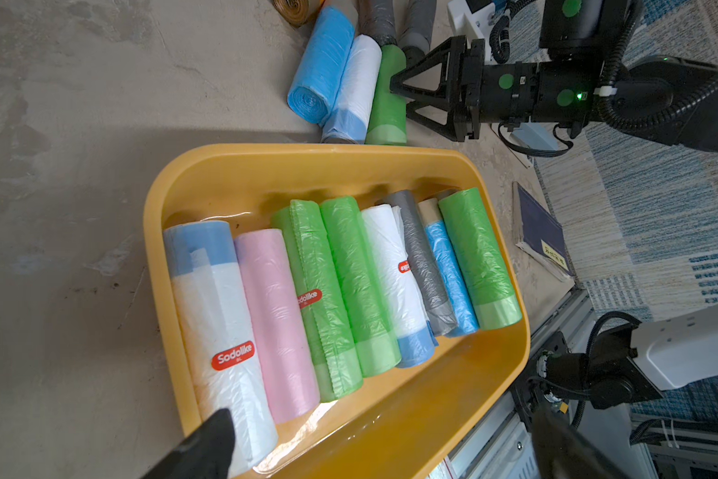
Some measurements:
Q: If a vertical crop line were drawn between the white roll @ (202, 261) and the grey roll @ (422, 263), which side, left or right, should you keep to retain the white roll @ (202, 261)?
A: Left
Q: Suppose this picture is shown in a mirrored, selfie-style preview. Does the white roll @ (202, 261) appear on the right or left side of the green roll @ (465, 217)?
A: Right
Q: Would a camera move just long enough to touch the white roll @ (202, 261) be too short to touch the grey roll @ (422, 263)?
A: Yes
